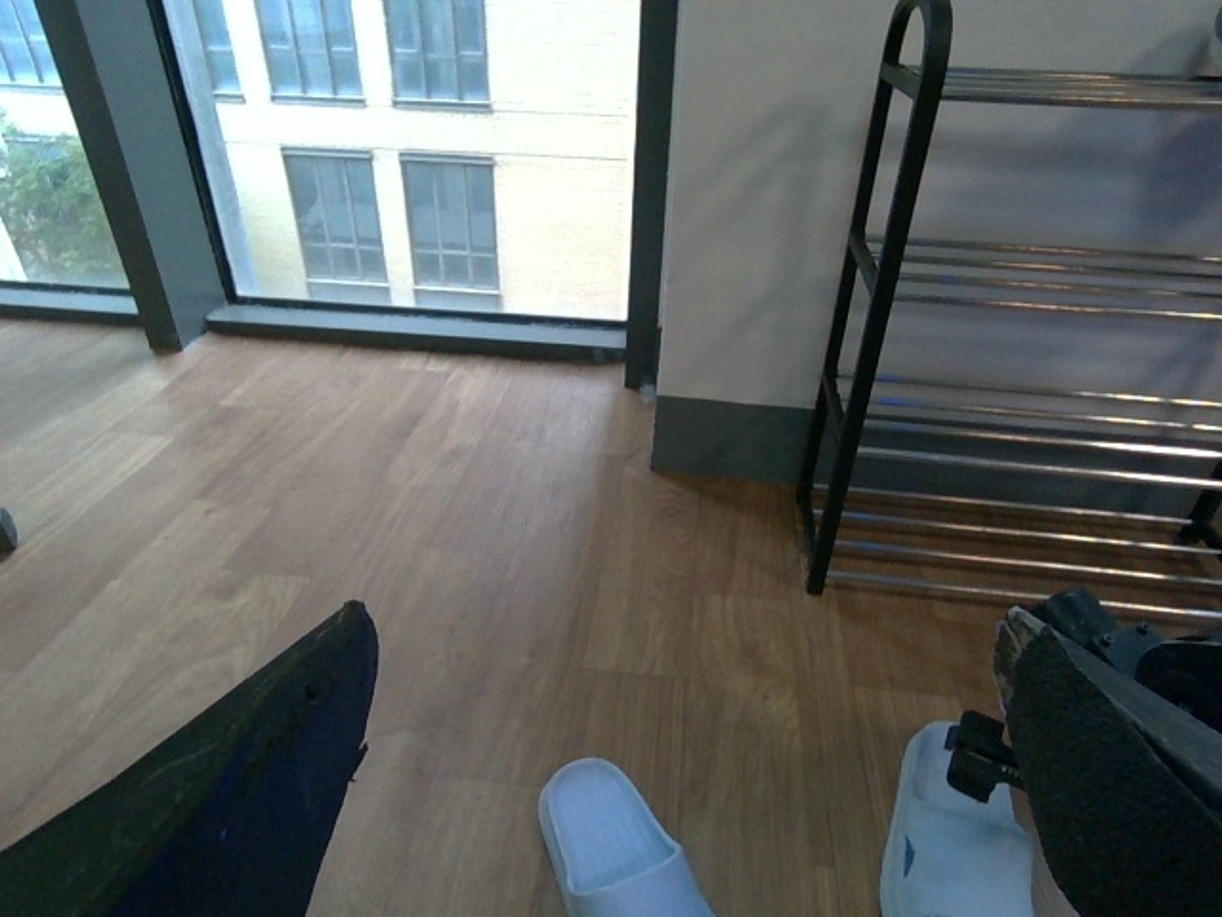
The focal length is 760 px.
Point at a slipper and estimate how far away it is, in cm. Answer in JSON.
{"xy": [617, 864], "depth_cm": 56.3}
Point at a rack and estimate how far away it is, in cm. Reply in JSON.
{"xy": [1165, 425], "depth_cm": 88.5}
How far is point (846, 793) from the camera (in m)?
0.647
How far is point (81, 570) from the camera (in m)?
0.891
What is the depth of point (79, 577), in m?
0.878
